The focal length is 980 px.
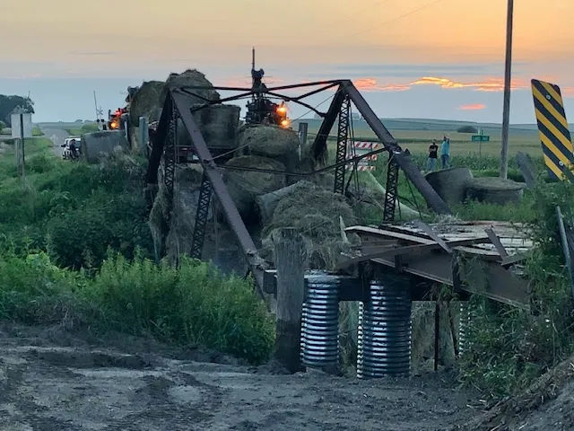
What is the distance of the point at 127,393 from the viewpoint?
809 cm

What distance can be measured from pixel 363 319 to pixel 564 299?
3.67 m

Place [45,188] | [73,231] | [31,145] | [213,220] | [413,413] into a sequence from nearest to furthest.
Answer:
[413,413] → [213,220] → [73,231] → [45,188] → [31,145]

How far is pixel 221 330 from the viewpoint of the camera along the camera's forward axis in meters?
11.4

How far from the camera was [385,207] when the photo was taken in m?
19.1

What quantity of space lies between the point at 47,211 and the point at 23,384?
68.6 feet

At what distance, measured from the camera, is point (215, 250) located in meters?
20.2

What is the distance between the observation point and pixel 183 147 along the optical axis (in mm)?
22016

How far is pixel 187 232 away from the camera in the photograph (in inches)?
837

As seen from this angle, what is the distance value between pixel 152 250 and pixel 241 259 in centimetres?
522

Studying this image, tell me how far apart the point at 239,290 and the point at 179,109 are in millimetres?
7624

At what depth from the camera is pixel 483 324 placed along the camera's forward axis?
25.9 ft

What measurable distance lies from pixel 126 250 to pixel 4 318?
43.6 ft

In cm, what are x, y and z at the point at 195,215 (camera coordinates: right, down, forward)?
(-200, -1, 2128)

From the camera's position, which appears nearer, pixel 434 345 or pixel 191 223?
pixel 434 345

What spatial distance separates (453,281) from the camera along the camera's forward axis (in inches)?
326

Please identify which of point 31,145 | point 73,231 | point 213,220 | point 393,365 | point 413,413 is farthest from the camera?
point 31,145

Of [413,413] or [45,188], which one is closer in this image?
[413,413]

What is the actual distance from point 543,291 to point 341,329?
6.31 metres

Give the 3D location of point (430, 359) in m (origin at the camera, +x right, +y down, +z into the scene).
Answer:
(1.69, 1.70, 11.56)

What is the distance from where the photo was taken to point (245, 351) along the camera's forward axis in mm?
11312

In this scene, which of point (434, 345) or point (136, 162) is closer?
point (434, 345)

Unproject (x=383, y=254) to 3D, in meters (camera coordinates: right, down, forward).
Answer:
(0.93, 0.38, 9.43)
